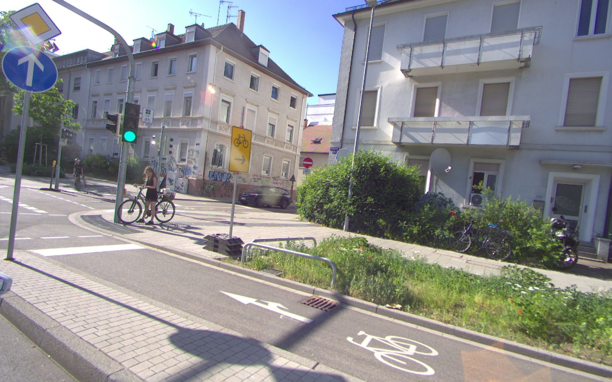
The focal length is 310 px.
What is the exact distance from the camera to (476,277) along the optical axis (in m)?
6.84

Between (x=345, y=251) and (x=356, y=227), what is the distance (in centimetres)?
631

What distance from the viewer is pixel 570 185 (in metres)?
13.3

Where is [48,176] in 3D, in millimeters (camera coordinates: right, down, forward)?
(-18538, -1597, 22540)

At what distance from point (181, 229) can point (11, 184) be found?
1429 cm

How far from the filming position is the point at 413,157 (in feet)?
53.0

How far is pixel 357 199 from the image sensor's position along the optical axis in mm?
12302

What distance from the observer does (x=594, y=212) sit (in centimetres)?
1247

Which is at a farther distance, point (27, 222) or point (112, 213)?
point (112, 213)

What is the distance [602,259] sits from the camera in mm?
11687

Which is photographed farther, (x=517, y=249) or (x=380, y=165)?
(x=380, y=165)

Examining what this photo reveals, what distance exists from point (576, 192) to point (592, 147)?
1.85m

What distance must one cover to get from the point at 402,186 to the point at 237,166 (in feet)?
25.8

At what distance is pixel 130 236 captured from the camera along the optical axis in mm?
7786

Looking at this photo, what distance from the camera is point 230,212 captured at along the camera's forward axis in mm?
18027

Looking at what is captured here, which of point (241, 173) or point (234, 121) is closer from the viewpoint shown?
point (241, 173)

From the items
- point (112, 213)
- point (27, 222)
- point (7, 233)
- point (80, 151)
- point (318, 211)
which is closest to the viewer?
point (7, 233)

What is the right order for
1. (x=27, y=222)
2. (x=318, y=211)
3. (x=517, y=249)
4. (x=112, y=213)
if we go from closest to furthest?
(x=27, y=222), (x=517, y=249), (x=112, y=213), (x=318, y=211)

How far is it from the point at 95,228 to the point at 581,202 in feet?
58.3

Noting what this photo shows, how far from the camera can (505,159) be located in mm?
14025

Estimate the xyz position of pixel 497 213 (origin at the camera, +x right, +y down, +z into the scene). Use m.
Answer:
(6.35, 0.46, 10.50)

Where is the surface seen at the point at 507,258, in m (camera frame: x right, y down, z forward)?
(6.06, 1.70, 9.50)

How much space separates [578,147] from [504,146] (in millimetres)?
2596
